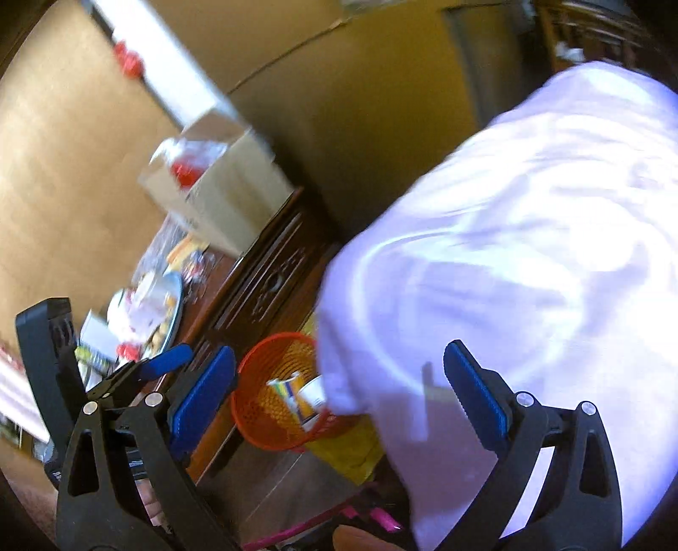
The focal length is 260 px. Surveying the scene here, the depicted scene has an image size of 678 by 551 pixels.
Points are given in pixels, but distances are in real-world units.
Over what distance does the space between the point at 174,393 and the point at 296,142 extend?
54.7 cm

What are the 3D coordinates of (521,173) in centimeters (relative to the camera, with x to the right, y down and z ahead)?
(15.2, -8.2, 16.9)

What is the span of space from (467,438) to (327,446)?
458 mm

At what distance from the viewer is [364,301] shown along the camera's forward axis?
19.1cm

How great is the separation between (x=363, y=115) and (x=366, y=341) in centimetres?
34.9

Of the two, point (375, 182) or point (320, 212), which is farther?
point (320, 212)

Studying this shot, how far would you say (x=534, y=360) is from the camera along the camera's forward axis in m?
0.107

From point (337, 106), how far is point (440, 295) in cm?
36.3

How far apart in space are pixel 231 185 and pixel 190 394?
43.8cm

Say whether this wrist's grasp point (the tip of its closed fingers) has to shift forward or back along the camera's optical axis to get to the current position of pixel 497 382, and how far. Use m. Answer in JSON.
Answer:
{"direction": "back", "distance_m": 0.056}

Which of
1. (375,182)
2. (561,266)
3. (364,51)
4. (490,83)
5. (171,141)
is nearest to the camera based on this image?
(561,266)

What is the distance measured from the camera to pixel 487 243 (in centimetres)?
15.9

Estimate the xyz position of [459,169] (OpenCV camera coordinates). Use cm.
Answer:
(11.2, -9.5, 21.4)

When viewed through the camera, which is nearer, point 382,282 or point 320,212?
point 382,282

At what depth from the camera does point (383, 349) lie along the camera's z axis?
164 millimetres

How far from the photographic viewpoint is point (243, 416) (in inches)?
16.04

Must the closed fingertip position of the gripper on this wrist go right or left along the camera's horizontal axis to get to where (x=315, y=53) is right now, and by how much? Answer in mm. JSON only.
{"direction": "left", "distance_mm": 39}

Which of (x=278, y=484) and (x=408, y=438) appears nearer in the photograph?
(x=408, y=438)

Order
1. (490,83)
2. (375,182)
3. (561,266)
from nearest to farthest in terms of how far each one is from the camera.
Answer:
(561,266), (490,83), (375,182)

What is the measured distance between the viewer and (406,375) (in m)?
0.146

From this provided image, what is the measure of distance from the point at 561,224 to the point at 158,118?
992mm

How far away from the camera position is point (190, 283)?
1.720ft

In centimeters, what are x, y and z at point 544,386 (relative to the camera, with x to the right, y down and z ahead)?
(10.9, 6.2, 9.7)

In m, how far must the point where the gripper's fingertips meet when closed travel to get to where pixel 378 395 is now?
0.056

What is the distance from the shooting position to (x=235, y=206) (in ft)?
1.476

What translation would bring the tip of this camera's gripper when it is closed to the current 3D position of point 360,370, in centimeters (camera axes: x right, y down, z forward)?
(1.3, 3.3, 4.4)

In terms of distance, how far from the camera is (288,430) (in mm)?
452
